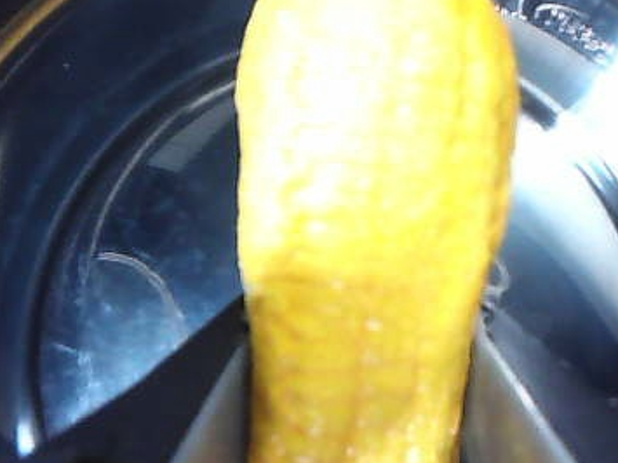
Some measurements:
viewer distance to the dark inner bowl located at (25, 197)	17 cm
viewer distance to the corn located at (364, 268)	10 cm
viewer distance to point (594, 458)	8 cm
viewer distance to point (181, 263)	18 cm
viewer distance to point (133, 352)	18 cm
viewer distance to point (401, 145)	10 cm
